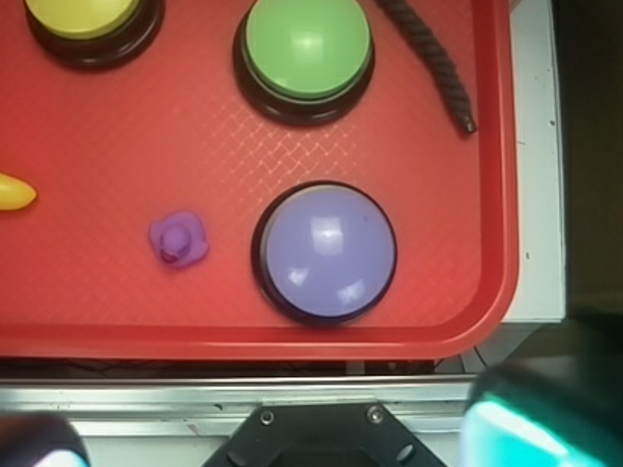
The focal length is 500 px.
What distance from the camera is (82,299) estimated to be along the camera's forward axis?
28.9cm

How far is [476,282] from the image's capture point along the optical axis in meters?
0.31

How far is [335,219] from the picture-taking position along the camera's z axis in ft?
0.91

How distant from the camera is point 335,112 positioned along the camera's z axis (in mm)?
309

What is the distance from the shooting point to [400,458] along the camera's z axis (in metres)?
0.28

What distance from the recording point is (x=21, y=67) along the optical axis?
305 millimetres

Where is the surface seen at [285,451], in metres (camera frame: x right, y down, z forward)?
(-0.014, 0.122, 0.273)

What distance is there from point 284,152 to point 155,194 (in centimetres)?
8.3

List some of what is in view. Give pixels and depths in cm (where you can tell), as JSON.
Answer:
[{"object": "dark rope", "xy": [403, 9]}, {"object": "blue-purple button", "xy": [326, 252], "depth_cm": 27.6}, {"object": "small purple duck", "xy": [179, 238], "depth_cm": 28.5}, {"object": "red tray", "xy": [123, 305], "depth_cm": 29.1}, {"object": "green-topped button", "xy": [305, 44], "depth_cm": 29.0}]

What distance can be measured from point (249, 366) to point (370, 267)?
0.312 ft

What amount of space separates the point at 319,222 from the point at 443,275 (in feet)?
0.29

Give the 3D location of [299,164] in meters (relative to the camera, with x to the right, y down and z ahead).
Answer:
(-0.007, -0.042, 0.310)

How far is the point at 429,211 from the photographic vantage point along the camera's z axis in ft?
1.03

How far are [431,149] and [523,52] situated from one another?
101mm

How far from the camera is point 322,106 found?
302 millimetres
